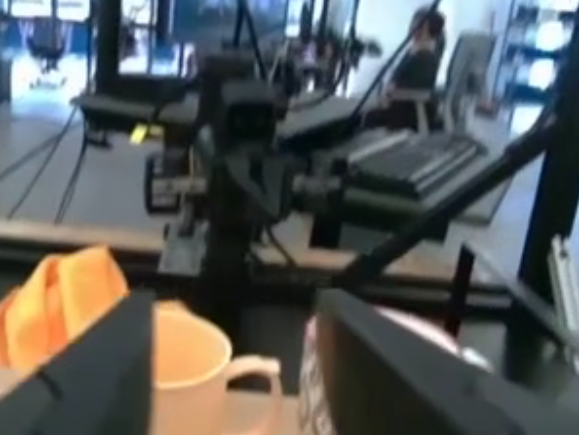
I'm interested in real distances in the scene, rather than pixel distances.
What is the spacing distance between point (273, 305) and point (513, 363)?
0.855ft

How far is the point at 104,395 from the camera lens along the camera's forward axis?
0.216ft

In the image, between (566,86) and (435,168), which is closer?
(566,86)

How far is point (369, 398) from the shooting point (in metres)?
0.09

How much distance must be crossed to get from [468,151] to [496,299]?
524 mm

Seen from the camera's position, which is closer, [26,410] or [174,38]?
[26,410]

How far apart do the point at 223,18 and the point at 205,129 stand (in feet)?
2.46

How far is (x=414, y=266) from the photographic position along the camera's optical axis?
91.2cm

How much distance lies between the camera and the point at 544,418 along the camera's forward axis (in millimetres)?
69

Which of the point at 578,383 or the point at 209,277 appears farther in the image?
the point at 209,277

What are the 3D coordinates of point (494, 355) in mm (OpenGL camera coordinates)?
(210, -146, -710)

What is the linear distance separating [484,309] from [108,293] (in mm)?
467

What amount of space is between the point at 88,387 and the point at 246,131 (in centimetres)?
50.9

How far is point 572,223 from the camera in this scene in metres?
0.80

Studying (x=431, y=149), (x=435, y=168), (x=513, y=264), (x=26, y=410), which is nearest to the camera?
(x=26, y=410)

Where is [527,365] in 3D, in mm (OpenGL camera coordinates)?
(240, -153, -701)

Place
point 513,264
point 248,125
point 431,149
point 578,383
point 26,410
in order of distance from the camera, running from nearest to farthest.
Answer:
point 26,410 → point 248,125 → point 578,383 → point 513,264 → point 431,149

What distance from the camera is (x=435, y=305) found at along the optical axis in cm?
80.6

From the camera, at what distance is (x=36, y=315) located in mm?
566

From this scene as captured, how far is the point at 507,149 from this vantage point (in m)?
0.77

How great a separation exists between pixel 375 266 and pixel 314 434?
45.9 centimetres

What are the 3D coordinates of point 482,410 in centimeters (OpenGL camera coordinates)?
(1.9, -2.0, -6.9)

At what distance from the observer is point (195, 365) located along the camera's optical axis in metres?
0.37
